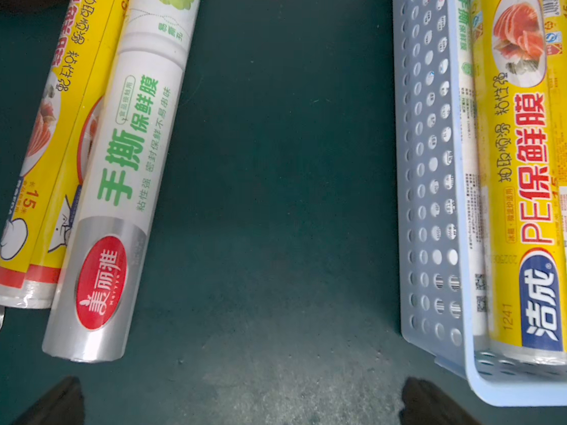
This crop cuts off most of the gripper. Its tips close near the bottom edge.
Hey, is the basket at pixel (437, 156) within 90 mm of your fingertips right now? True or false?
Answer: false
